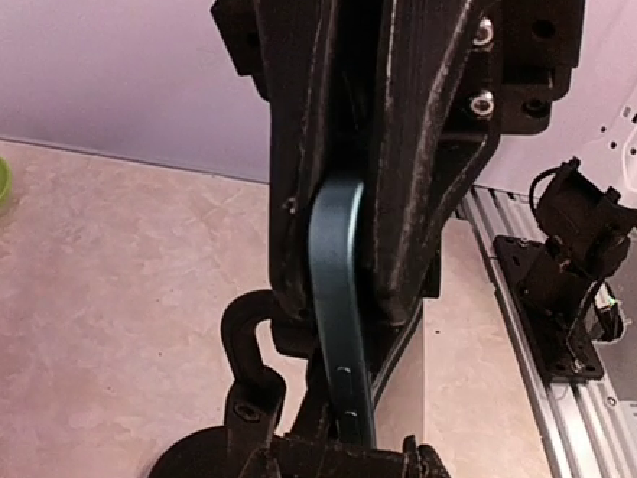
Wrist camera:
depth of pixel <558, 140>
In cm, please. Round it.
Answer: around 62 centimeters
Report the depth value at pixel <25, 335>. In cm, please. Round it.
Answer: around 33 centimeters
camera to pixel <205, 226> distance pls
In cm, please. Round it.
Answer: around 48 centimeters
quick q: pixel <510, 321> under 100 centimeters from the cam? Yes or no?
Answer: yes
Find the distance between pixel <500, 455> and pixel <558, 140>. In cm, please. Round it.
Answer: around 44 centimeters
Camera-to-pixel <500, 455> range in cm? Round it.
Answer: around 34 centimeters
